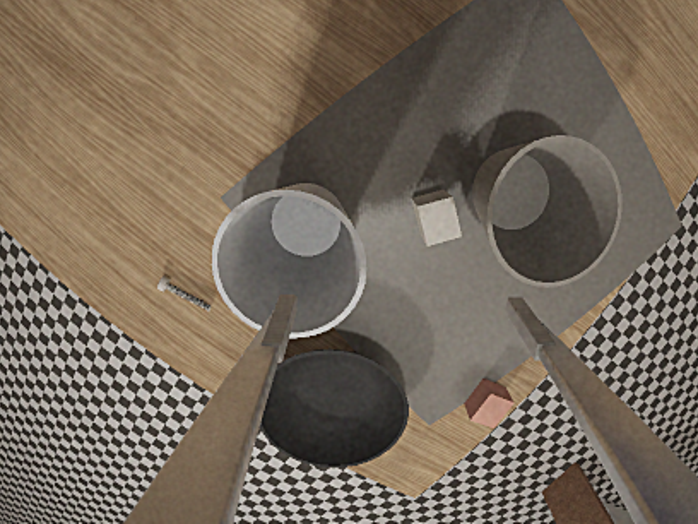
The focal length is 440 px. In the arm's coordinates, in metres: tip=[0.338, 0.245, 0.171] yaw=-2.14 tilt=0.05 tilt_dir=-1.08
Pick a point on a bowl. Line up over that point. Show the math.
Bowl: at (334, 408)
Spot straight below the gripper: (378, 215)
Offset right in the image: about -0.030 m
Offset up in the image: about -0.165 m
Image right, in the arm's axes = (cos(yaw), sin(yaw)) = (cos(-2.14), sin(-2.14)) = (-0.539, -0.842)
Image up, in the arm's axes = (-sin(yaw), cos(yaw)) = (0.842, -0.539)
Move = offset right * image right + offset up * image up = -0.030 * (-0.539, -0.842) + (-0.165) * (0.842, -0.539) = (-0.123, 0.114) m
Goal = tip + move = (0.338, 0.245) + (-0.123, 0.114) = (0.215, 0.359) m
Distance to move = sqrt((-0.123)^2 + 0.114^2) = 0.168 m
Lined up to begin with (within 0.02 m)? 0.168 >= 0.02, so no
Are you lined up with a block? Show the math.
Block: at (437, 216)
Spot straight below the gripper: (378, 215)
Offset right in the image: about 0.036 m
Offset up in the image: about 0.007 m
Image right, in the arm's axes = (cos(yaw), sin(yaw)) = (cos(-2.14), sin(-2.14)) = (-0.539, -0.842)
Image up, in the arm's axes = (-sin(yaw), cos(yaw)) = (0.842, -0.539)
Move = offset right * image right + offset up * image up = 0.036 * (-0.539, -0.842) + 0.007 * (0.842, -0.539) = (-0.014, -0.034) m
Goal = tip + move = (0.338, 0.245) + (-0.014, -0.034) = (0.324, 0.211) m
Distance to move = sqrt((-0.014)^2 + (-0.034)^2) = 0.037 m
Lined up (within 0.02 m)? 0.037 >= 0.02, so no
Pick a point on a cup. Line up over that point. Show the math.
Cup: at (289, 257)
Spot straight below the gripper: (378, 215)
Offset right in the image: about -0.061 m
Offset up in the image: about -0.029 m
Image right, in the arm's axes = (cos(yaw), sin(yaw)) = (cos(-2.14), sin(-2.14)) = (-0.539, -0.842)
Image up, in the arm's axes = (-sin(yaw), cos(yaw)) = (0.842, -0.539)
Move = offset right * image right + offset up * image up = -0.061 * (-0.539, -0.842) + (-0.029) * (0.842, -0.539) = (0.008, 0.067) m
Goal = tip + move = (0.338, 0.245) + (0.008, 0.067) = (0.346, 0.312) m
Distance to move = sqrt(0.008^2 + 0.067^2) = 0.067 m
Lined up to begin with (within 0.02 m)? 0.067 >= 0.02, so no
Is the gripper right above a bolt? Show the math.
Bolt: at (182, 293)
Spot straight below the gripper: (378, 215)
Offset right in the image: about -0.146 m
Offset up in the image: about -0.063 m
Image right, in the arm's axes = (cos(yaw), sin(yaw)) = (cos(-2.14), sin(-2.14)) = (-0.539, -0.842)
Image up, in the arm's axes = (-sin(yaw), cos(yaw)) = (0.842, -0.539)
Move = offset right * image right + offset up * image up = -0.146 * (-0.539, -0.842) + (-0.063) * (0.842, -0.539) = (0.026, 0.157) m
Goal = tip + move = (0.338, 0.245) + (0.026, 0.157) = (0.364, 0.402) m
Distance to move = sqrt(0.026^2 + 0.157^2) = 0.159 m
Lined up (within 0.02 m)? 0.159 >= 0.02, so no
